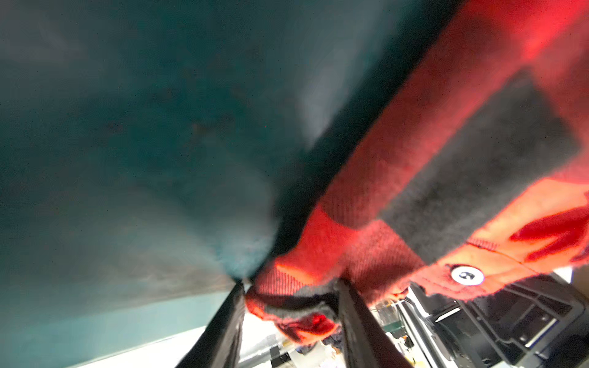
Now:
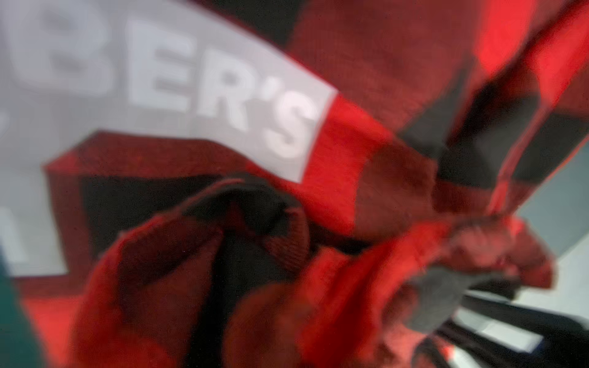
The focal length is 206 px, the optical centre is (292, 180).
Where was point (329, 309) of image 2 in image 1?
moved
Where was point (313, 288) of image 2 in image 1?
moved
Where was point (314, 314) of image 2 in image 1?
moved
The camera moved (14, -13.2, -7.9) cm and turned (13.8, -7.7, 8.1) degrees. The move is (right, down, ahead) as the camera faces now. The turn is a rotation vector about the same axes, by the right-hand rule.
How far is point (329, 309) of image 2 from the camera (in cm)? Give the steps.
Same point in image 1: it moved, so can't triangulate
Depth ≈ 7.1 cm
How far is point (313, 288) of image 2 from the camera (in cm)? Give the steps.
Same point in image 1: it moved, so can't triangulate
Depth ≈ 7.1 cm
